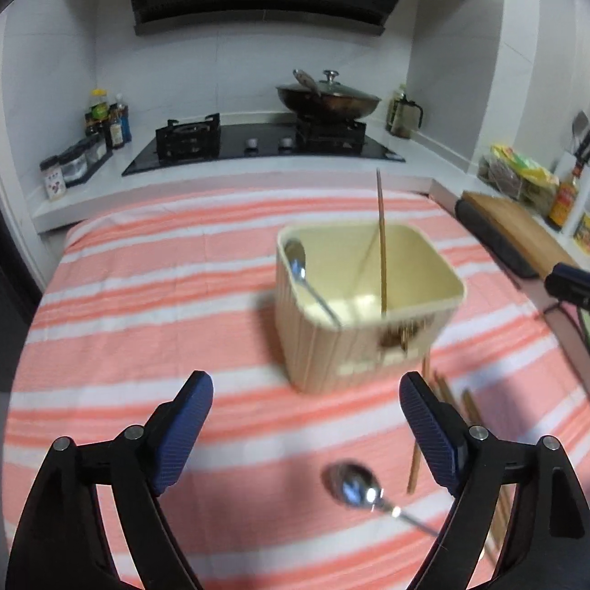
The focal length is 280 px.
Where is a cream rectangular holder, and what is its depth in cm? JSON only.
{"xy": [330, 345], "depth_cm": 20.8}
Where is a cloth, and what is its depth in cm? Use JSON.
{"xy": [148, 318], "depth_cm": 32.5}
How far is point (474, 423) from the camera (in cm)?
26.0
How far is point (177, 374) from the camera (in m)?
0.278
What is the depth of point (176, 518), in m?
0.176
